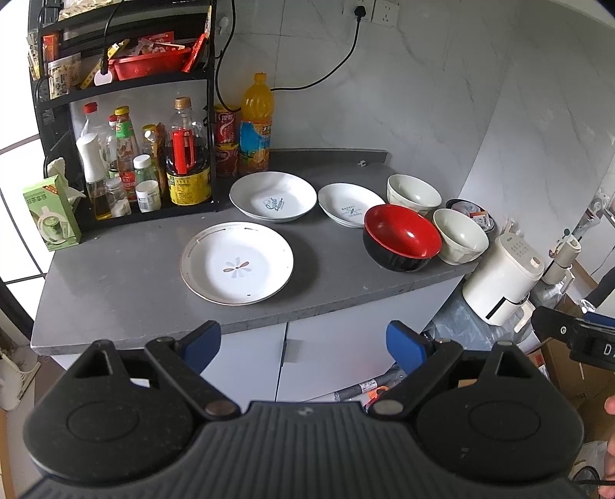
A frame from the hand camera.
The distance between the lens and the surface at (265,251) is 55.7 centimetres.
The distance between the lens and the surface at (483,103) is 92.1 centimetres.
The distance between the lens and the surface at (213,196) is 61.7 centimetres.
The distance between the lens and the surface at (368,59) is 68.9 centimetres.
The distance between the lens and the surface at (258,252) is 55.6 centimetres.
